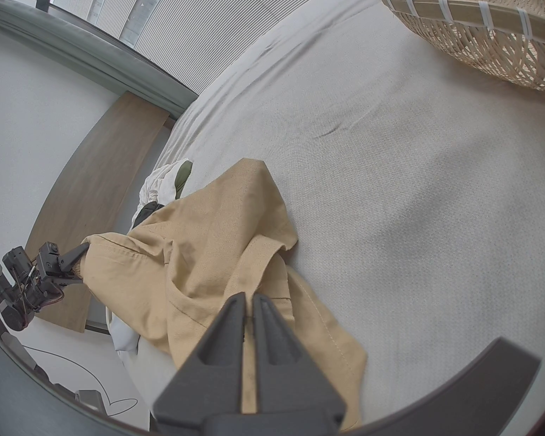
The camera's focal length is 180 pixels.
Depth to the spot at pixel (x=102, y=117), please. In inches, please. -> 29.0 inches
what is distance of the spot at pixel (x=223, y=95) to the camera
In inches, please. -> 20.0 inches
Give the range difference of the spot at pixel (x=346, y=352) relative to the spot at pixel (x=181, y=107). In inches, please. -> -38.9 inches
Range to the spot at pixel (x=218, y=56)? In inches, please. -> 33.6 inches
